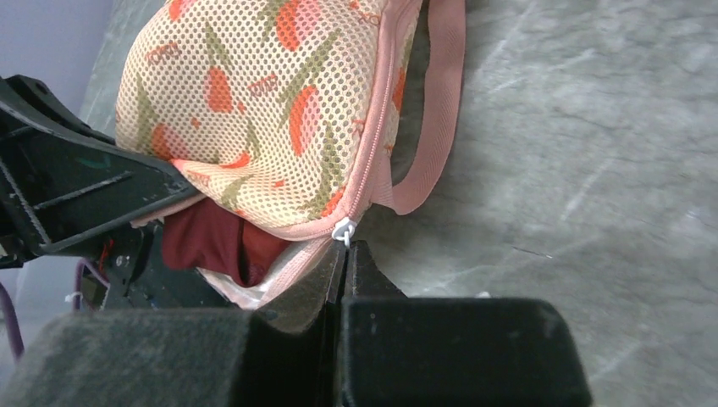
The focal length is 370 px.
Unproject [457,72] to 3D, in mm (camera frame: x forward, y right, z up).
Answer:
(193, 48, 68)

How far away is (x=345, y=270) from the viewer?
10.8cm

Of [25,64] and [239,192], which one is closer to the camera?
[239,192]

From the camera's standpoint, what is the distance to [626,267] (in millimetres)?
138

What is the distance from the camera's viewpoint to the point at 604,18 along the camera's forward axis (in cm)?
15.8

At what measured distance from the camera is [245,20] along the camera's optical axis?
6.73 inches

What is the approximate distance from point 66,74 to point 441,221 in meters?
0.658

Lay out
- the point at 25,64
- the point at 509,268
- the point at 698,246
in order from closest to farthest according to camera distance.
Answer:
the point at 698,246
the point at 509,268
the point at 25,64

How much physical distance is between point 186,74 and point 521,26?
0.563 ft

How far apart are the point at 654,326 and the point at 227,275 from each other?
19.6cm

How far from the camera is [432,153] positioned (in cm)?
19.2

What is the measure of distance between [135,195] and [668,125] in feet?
0.839

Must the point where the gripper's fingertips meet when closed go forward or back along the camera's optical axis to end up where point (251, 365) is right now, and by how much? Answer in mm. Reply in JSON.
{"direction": "back", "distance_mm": 115}

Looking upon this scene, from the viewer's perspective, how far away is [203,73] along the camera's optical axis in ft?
0.616

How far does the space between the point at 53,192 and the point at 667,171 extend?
0.943ft

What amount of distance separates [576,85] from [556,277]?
3.32 inches

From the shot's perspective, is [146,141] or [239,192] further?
[146,141]

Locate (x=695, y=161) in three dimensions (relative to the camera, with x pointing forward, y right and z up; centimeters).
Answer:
(13.2, 12.0, 1.5)

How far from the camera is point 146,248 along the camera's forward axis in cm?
35.5

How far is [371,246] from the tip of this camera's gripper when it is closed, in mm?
60

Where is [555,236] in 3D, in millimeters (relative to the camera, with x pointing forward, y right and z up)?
(155, 80, -14)

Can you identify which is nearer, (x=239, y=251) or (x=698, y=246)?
(x=698, y=246)

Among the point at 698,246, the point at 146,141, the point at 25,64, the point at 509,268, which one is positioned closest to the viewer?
the point at 698,246

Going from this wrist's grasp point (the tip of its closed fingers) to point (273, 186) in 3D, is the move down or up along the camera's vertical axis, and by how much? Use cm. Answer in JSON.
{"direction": "up", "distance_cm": 2.6}

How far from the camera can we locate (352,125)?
14.5 cm

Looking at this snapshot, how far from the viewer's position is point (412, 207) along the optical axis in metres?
0.189

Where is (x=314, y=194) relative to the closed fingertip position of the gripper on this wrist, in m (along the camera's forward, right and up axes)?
(0.002, -0.015, 0.022)
